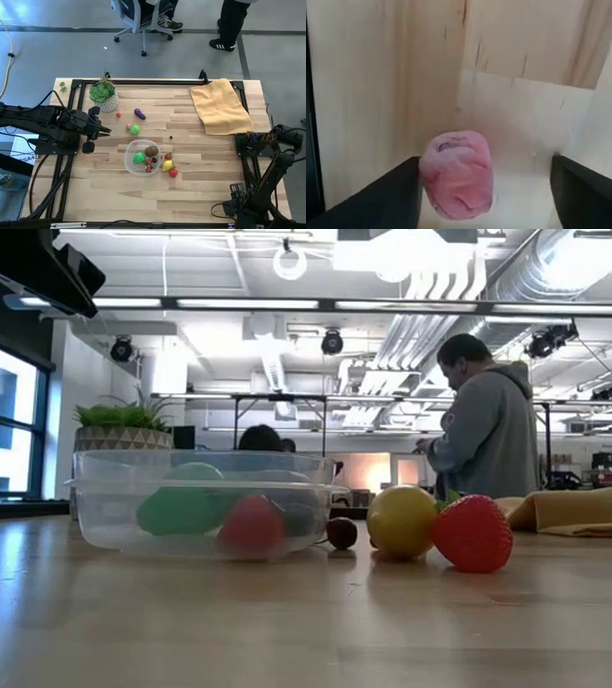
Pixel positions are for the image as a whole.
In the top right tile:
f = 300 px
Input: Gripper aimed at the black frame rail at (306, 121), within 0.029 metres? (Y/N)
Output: N
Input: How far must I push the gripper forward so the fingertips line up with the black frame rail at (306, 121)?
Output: 6 millimetres
